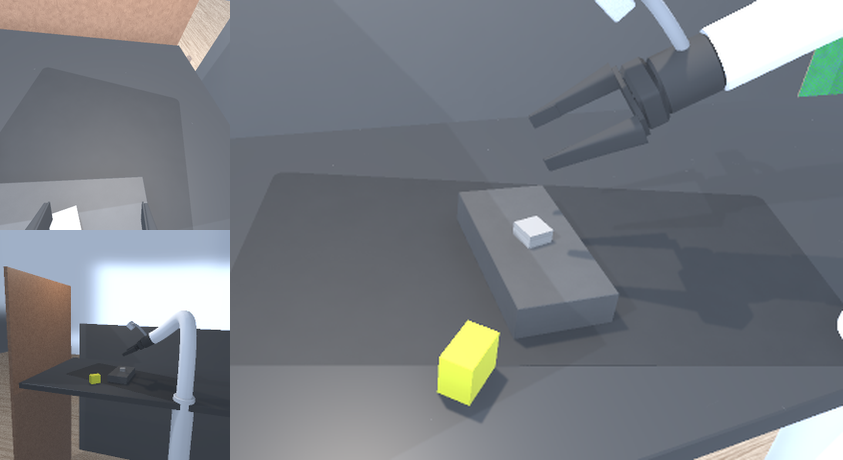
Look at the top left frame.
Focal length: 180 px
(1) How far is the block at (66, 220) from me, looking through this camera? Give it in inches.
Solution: About 7.9 inches from the camera.
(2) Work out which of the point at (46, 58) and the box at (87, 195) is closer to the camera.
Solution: It's the box at (87, 195).
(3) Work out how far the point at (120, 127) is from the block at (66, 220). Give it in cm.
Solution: That's roughly 19.1 centimetres.
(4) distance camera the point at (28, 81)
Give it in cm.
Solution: 39.0 centimetres from the camera.
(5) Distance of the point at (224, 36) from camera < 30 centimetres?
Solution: No.
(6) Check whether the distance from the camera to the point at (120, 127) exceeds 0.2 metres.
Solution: Yes.
